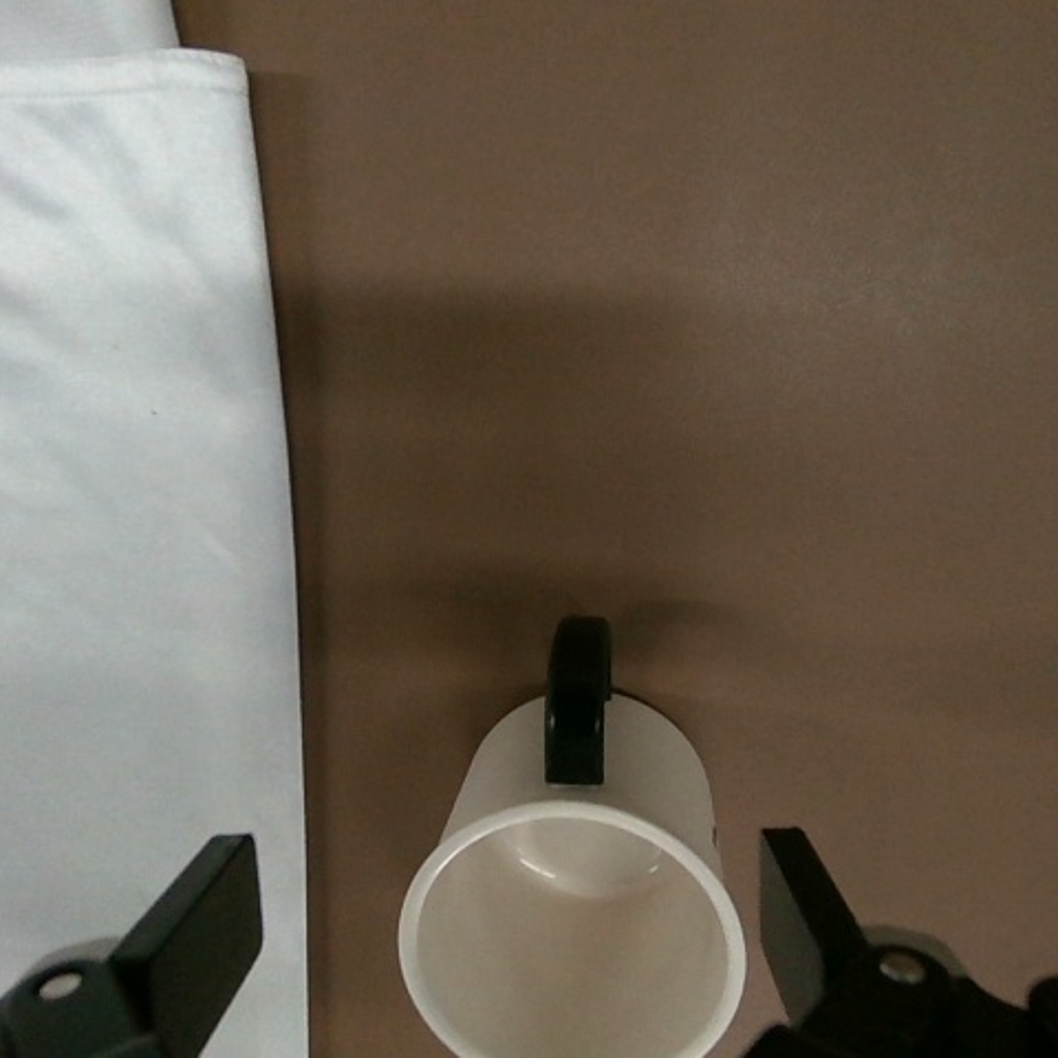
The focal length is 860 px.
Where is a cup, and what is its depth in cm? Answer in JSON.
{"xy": [569, 920], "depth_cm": 30.9}
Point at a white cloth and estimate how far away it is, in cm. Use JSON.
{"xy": [80, 627], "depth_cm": 31.3}
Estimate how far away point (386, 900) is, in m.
0.33
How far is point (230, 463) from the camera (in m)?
0.29
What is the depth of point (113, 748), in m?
0.33
